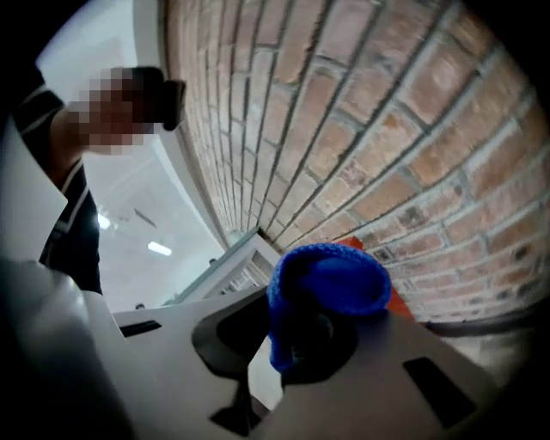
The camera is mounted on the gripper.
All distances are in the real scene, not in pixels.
spatial distance the point at (354,198) to the point at (265,235): 0.487 m
spatial distance the point at (265,116) to the point at (302,122): 0.094 m
spatial distance the point at (281,156) to the point at (210,141): 0.379 m
